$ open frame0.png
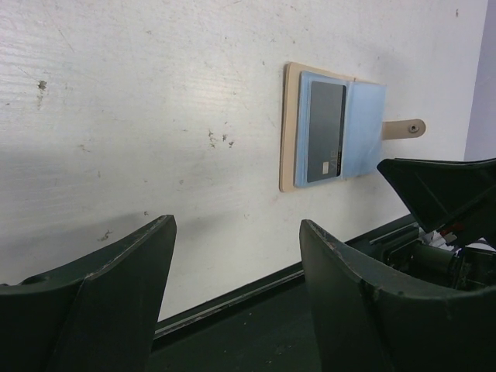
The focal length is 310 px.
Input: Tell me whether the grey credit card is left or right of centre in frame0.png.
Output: right
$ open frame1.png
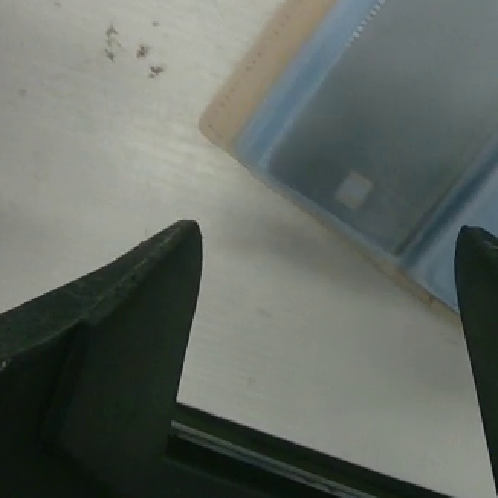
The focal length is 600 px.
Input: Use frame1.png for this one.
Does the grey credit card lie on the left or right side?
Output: right
